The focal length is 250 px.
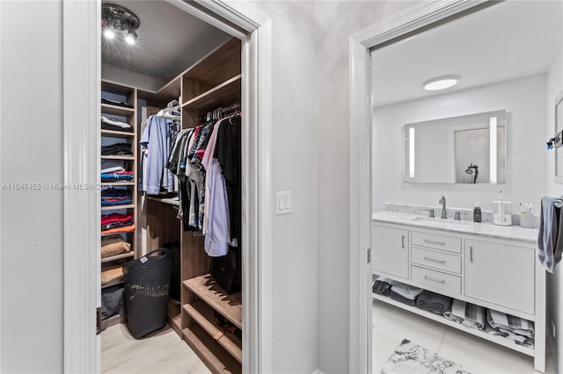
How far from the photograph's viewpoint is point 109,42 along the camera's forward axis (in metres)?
2.01

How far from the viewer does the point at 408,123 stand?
301 centimetres

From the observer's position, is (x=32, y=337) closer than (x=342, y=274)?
Yes

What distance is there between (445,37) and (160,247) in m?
3.12

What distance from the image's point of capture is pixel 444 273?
2.19 m

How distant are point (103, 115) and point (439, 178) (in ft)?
11.9

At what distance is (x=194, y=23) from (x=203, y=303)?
7.26 ft

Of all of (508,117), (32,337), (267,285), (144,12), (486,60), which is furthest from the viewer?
(508,117)

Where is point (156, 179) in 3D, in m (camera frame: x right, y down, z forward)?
(-1.16, -0.07, 2.28)

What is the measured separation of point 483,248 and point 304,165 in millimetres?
1717

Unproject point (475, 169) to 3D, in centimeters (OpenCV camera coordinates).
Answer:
(199, -18, 254)

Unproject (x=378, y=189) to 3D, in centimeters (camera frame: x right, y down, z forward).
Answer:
(130, 3, 332)

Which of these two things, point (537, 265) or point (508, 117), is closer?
point (537, 265)

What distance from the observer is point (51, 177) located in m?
0.61

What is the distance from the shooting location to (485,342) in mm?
1998

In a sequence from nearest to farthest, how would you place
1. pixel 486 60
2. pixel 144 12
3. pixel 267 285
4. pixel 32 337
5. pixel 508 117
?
pixel 32 337 → pixel 267 285 → pixel 144 12 → pixel 486 60 → pixel 508 117

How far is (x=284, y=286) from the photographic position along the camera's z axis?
50.3 inches

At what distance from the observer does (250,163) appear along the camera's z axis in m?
1.17

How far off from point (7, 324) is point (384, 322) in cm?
255

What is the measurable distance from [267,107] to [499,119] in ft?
8.20

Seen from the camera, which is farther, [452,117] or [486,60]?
[452,117]

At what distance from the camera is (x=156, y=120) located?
2.32 m

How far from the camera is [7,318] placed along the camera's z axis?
56cm
